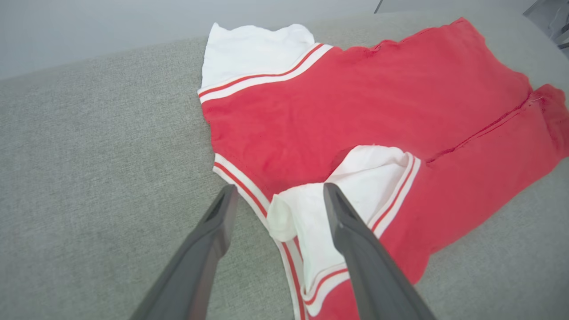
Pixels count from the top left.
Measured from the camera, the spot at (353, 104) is 0.235 metres away.
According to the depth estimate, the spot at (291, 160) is 0.198 metres from the camera.
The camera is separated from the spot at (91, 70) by 0.224 metres.
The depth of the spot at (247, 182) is 0.181 metres.
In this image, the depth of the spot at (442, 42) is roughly 0.307 metres.
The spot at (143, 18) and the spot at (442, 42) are 0.481 metres apart.
